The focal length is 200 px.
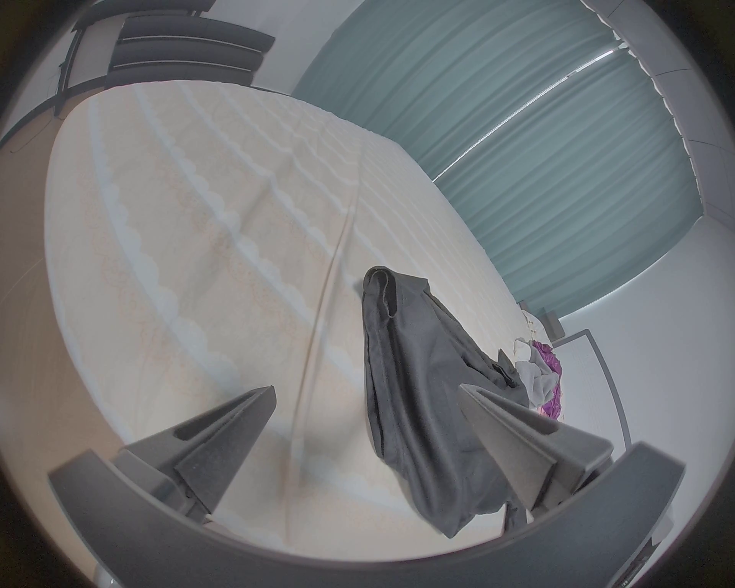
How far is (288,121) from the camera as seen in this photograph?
0.961 ft

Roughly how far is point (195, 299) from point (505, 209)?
67.85 inches

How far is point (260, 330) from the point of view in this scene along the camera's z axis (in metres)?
0.127

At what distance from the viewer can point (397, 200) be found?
0.433 meters

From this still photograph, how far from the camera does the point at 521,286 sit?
4.762 ft

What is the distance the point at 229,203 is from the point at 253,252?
57 millimetres

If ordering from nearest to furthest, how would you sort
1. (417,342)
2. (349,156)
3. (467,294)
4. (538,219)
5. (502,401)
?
(502,401), (417,342), (349,156), (467,294), (538,219)

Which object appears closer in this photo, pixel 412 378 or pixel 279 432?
pixel 279 432

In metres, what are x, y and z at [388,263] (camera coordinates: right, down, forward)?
(0.030, -0.043, 0.273)

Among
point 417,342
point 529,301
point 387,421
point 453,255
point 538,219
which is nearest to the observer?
point 387,421

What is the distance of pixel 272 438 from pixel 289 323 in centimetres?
8.1

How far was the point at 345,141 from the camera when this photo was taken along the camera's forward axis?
425mm

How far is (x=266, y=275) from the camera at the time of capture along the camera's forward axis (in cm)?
14.7

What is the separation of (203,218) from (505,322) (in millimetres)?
859

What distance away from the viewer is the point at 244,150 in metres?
0.186

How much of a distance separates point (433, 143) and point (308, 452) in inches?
68.00

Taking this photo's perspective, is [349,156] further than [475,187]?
No

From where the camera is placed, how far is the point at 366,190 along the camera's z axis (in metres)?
0.347

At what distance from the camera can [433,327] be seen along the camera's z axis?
0.237m

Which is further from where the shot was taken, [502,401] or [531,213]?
[531,213]

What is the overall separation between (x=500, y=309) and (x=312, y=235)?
763 mm

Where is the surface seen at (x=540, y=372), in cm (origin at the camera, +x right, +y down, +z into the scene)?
(55.4, 24.9, 47.9)

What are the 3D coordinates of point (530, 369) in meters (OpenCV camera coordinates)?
(0.511, 0.235, 0.486)
